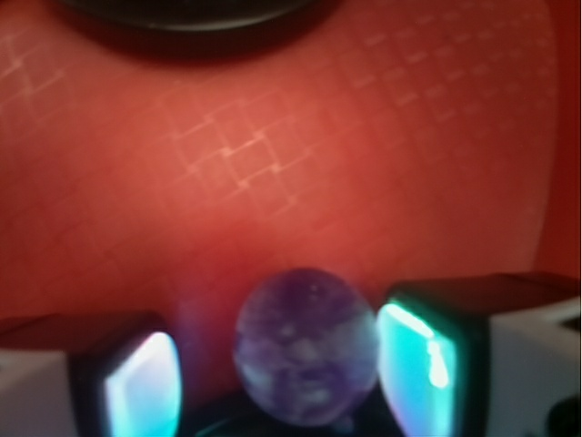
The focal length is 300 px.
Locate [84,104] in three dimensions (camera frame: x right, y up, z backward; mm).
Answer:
(-47, 29, -70)

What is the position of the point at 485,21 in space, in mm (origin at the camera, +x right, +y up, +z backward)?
(68, 66, -89)

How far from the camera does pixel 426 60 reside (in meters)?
0.085

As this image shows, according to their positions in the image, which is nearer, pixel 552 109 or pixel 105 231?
pixel 105 231

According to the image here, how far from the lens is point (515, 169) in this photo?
0.089m

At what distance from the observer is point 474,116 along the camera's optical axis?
0.087 meters

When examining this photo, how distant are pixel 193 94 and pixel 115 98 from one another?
0.019 metres

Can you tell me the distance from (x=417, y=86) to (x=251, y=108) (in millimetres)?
49

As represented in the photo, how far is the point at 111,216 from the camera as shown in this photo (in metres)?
0.071

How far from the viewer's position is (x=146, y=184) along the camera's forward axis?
7.3cm

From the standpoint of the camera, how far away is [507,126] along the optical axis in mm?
89

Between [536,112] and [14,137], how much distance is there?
6.06 inches

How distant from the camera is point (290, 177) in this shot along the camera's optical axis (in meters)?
0.078

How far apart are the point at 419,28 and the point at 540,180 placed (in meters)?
0.062

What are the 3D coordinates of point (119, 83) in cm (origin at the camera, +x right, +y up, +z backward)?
(-3.9, 3.5, -7.2)

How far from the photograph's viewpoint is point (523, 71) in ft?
0.299

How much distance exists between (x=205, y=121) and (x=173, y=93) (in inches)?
0.42

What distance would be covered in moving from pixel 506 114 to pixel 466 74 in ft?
0.060

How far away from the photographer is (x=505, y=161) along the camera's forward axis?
89mm
